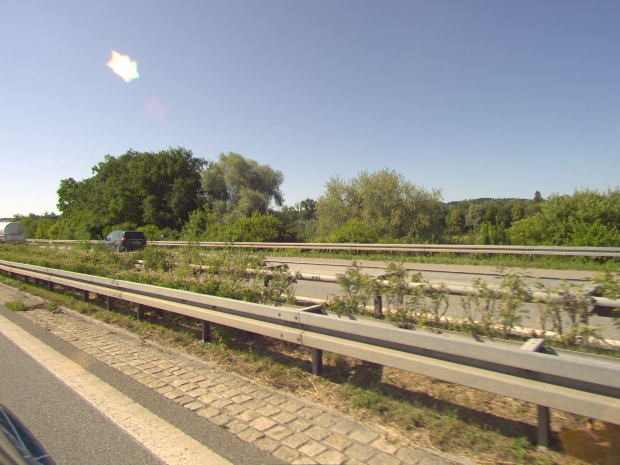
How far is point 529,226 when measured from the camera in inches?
868

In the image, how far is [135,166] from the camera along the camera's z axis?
59.8 m

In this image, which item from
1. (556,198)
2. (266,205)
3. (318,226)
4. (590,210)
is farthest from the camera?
(266,205)

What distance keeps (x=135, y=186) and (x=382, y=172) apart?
4024 cm

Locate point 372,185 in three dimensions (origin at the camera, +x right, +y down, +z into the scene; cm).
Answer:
(544, -396, 3371)

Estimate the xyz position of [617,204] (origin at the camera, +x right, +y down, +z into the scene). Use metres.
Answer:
(15.37, -1.38, 19.03)

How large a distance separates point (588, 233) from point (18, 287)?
73.4 feet

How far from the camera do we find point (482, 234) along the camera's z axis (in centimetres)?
2250

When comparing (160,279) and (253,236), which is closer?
(160,279)

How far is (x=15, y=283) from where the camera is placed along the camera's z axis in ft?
40.7

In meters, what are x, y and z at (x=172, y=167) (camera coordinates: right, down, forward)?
(-20.34, -9.30, 57.38)

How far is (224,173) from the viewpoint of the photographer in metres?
60.1

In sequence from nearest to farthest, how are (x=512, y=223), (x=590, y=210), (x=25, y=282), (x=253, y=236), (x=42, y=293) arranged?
1. (x=42, y=293)
2. (x=25, y=282)
3. (x=590, y=210)
4. (x=512, y=223)
5. (x=253, y=236)

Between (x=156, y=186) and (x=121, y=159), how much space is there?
17478mm

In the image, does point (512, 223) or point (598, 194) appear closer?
point (598, 194)

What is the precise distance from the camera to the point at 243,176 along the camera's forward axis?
56.8 meters

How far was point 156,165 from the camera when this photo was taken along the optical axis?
5884 cm

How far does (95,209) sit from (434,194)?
56.0m

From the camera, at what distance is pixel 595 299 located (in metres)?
2.83

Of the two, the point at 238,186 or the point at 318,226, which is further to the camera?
the point at 238,186

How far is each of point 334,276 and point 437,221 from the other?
3053 cm

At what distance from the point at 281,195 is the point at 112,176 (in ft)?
98.7

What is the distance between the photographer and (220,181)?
5664cm
